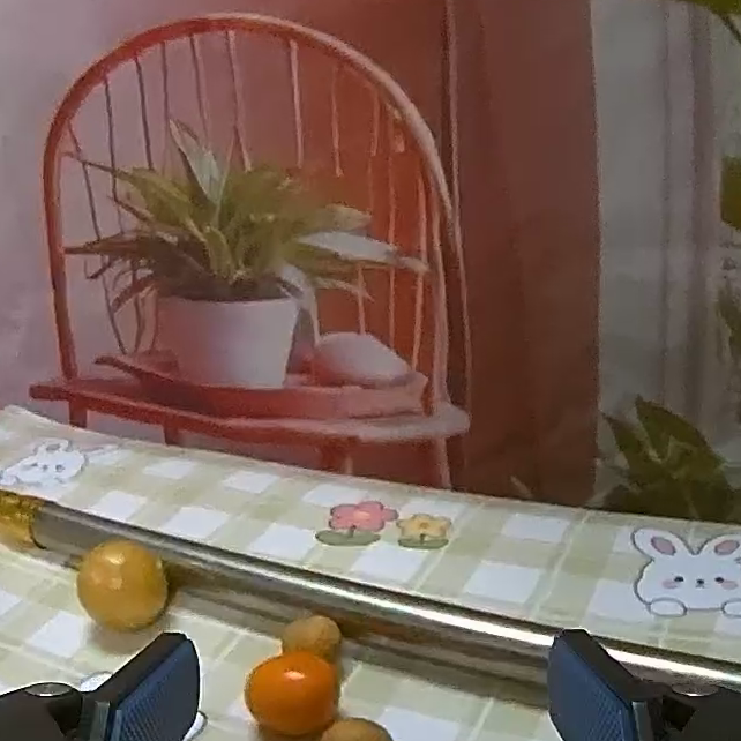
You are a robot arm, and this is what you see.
I'm curious, is the yellow round fruit @ (120, 584) narrower than 90 millimeters? -> yes
the move from the long metal pole @ (414, 608) to the yellow round fruit @ (120, 584) in camera left/right, up/down, forward/back? -> 147 millimeters left; 5 millimeters up; 27 millimeters forward
